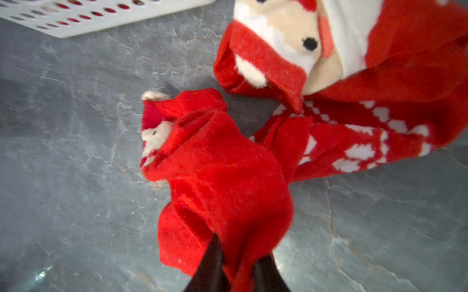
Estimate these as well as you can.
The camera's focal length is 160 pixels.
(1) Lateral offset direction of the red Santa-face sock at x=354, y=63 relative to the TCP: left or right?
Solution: right
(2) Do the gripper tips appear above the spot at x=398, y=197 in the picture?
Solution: no
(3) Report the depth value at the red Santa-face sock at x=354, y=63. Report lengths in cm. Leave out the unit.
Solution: 8
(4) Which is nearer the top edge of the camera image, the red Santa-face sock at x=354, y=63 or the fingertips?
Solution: the red Santa-face sock at x=354, y=63
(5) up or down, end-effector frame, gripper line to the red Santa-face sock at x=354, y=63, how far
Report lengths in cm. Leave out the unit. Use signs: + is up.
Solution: 8
